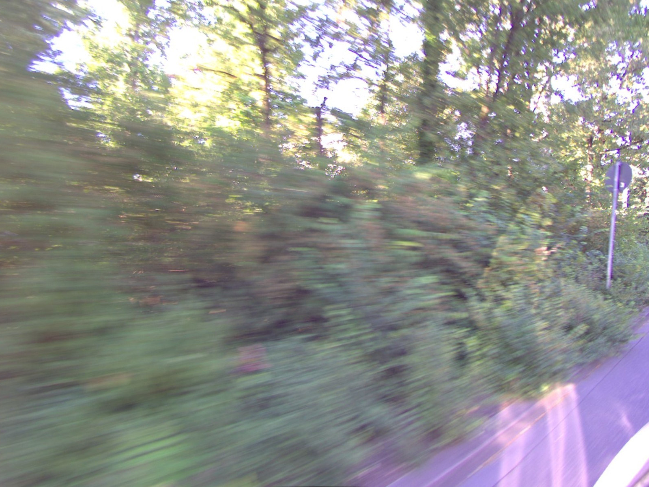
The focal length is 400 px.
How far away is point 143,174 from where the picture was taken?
3579mm

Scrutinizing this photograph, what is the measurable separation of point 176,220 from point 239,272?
80 centimetres

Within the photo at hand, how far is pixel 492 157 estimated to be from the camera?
20.6 ft

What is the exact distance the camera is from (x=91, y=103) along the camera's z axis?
2905 mm

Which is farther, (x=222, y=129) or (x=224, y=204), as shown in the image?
(x=224, y=204)

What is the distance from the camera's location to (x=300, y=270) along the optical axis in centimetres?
340

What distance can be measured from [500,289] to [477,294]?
10.3 inches

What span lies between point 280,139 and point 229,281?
5.00 ft

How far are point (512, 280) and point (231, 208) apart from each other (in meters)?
3.21

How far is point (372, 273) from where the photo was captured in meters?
3.69

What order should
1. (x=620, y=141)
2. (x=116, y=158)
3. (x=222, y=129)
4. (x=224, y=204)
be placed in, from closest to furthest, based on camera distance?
(x=116, y=158) < (x=222, y=129) < (x=224, y=204) < (x=620, y=141)

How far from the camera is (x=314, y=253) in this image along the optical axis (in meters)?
3.40

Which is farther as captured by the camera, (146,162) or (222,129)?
(222,129)

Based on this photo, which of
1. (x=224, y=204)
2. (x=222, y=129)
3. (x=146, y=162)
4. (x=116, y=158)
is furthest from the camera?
(x=224, y=204)

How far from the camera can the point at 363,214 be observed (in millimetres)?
4094

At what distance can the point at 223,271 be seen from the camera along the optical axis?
3.76m

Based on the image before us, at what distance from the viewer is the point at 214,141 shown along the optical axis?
366 centimetres

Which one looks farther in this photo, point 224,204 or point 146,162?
point 224,204

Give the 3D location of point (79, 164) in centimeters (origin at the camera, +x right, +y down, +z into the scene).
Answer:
(-205, -63, 335)

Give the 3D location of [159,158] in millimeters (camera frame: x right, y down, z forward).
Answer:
(-1489, -732, 3598)

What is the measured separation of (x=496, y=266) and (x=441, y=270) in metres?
1.09

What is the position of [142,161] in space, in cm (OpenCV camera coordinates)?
(-169, -73, 370)

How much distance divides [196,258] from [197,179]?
0.67m
